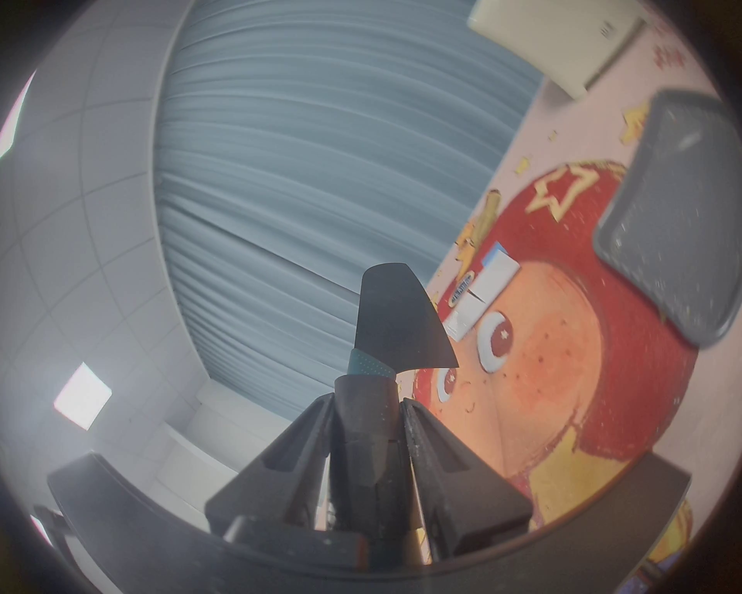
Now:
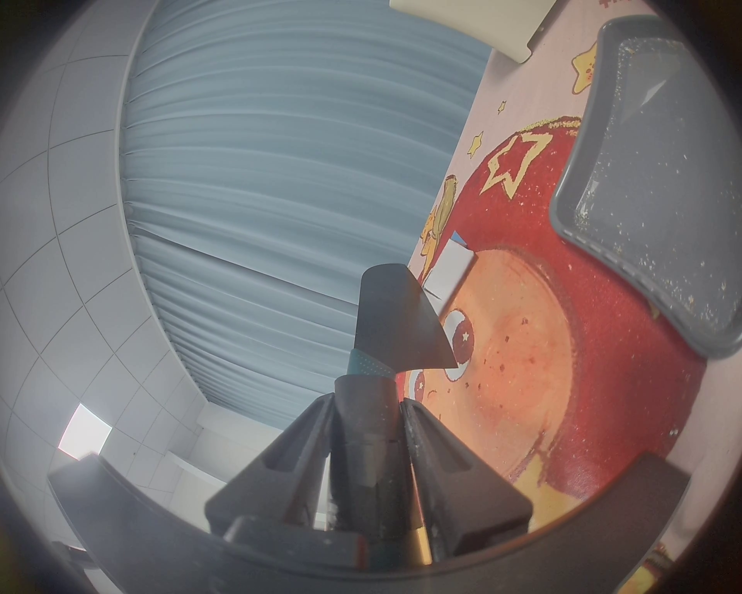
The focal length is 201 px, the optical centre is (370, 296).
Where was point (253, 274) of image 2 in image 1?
[276, 258]
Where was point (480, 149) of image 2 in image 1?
[528, 170]
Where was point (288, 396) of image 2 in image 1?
[290, 382]
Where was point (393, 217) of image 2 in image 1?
[423, 221]
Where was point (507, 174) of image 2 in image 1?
[554, 199]
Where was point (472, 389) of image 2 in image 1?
[510, 379]
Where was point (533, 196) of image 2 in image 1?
[577, 222]
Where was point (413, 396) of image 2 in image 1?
[441, 389]
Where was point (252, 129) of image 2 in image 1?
[294, 116]
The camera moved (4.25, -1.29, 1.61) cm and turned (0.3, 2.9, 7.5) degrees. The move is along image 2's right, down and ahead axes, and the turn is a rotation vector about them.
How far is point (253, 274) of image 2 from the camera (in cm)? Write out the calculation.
Match in image 1: (276, 258)
Lens distortion: too large to triangulate
Depth by eye ~ 108.0 cm
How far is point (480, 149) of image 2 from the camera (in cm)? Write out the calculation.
Match in image 1: (528, 170)
Lens distortion: too large to triangulate
Depth by eye ~ 20.0 cm
